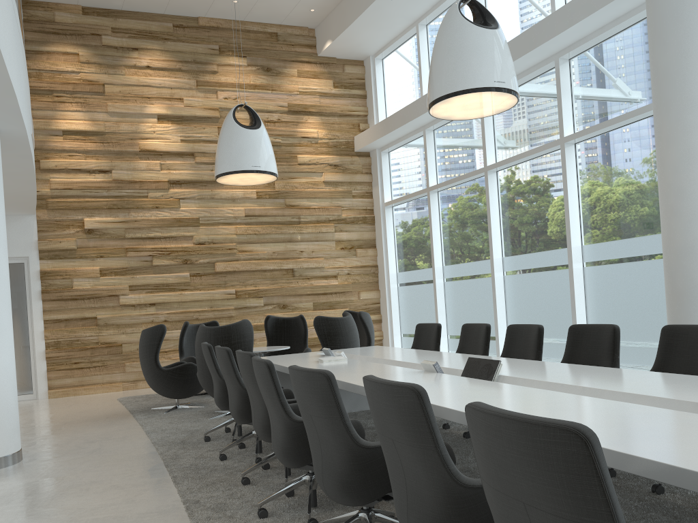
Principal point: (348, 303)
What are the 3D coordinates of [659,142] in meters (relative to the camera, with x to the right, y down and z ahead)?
(2.90, -1.50, 5.64)

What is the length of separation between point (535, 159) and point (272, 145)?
17.0ft

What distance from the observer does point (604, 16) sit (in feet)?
22.3

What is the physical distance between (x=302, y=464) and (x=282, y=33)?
33.6 feet

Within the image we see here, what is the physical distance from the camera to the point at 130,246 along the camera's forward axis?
1064 cm

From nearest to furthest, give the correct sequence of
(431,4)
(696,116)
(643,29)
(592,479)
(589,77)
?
(592,479) < (696,116) < (643,29) < (589,77) < (431,4)

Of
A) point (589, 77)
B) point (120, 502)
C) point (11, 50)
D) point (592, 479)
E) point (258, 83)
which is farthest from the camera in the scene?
point (258, 83)

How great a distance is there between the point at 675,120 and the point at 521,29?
12.7 ft

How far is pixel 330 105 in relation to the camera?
11.9m

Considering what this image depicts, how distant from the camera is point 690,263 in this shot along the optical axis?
5.42 metres

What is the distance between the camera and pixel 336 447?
2769 mm

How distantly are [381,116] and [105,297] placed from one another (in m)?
6.25

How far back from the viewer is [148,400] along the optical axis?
9.07 meters

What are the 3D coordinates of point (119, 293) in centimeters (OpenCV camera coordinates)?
(-399, -18, 1052)

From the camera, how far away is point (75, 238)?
10333mm

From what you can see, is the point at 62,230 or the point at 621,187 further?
the point at 62,230

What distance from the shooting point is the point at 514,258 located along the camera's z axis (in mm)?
8998

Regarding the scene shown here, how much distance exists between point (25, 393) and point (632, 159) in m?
9.78

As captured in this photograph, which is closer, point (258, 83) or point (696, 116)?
point (696, 116)

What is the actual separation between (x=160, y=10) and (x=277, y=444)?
9874mm

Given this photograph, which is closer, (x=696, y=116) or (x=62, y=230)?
(x=696, y=116)

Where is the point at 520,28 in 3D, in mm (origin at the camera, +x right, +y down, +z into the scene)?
(2435, -3910, 8584)

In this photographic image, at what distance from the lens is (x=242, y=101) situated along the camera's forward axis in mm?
11344
